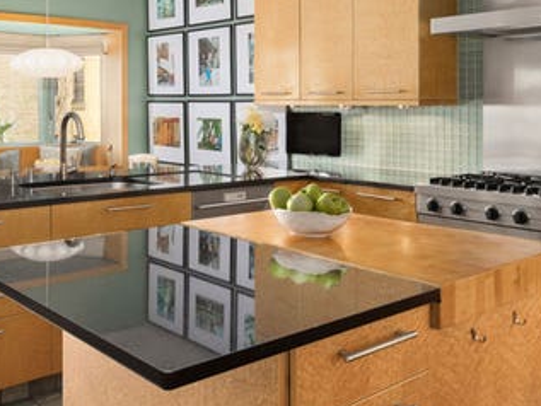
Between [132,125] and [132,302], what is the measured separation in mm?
5354

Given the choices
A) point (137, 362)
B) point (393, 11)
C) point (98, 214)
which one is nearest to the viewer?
point (137, 362)

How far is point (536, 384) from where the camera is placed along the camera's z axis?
208 cm

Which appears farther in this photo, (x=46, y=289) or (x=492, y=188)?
(x=492, y=188)

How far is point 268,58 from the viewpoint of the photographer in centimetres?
476

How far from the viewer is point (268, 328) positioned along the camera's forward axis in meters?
1.30

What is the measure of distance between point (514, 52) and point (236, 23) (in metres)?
2.40

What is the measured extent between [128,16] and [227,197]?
3.30m

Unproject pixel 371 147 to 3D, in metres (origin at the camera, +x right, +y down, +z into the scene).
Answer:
(0.63, -0.36, 4.81)

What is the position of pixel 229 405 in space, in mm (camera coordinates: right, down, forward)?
(-89, 410, 1444)

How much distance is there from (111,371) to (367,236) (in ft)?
2.99

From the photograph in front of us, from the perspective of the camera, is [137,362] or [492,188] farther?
[492,188]

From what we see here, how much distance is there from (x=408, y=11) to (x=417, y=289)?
8.87 feet

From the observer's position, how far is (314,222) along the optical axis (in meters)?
2.21

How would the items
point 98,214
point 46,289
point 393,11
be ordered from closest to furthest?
1. point 46,289
2. point 98,214
3. point 393,11

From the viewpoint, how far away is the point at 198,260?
1.90m

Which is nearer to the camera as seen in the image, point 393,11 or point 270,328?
point 270,328

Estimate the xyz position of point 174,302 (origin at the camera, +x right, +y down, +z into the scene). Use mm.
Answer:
(-205, 209, 1476)

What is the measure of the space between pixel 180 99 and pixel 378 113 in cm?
218

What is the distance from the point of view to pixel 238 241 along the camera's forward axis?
7.11 feet

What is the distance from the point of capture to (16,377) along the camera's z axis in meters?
2.99

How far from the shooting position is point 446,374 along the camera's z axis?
1737 mm

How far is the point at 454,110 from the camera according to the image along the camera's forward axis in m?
4.35
